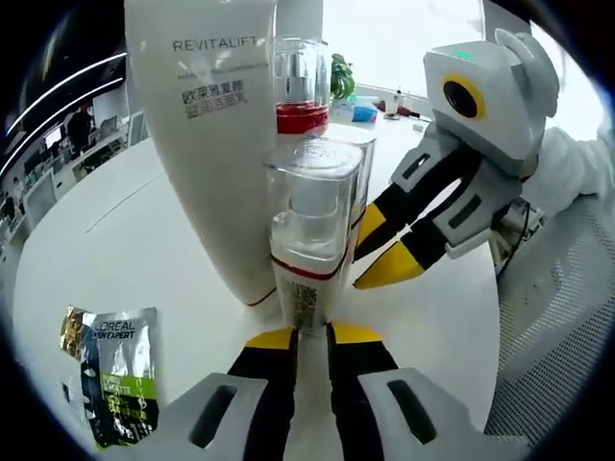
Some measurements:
Where along the depth axis is the plant located at (343, 77), counting from the camera, in inches? Just the number.
=> 26.0
Tell me how far into the scene the tall white Revitalift tube located at (207, 144) sits, measured from the camera. Report lengths in inches. Just the number.
=> 2.0
From this vantage point, how far off is the point at (465, 249), in inches? Just the number.
=> 3.6
Straight-line distance, the point at (320, 235) to the red-collared bottle located at (301, 96), in inches? Just the number.
=> 2.7
Estimate the camera's range to the red-collared bottle located at (301, 96). Report lengths in inches. Just the number.
=> 3.2
From this vantage point, how far off is the point at (405, 186), in inches? Just the number.
=> 5.0
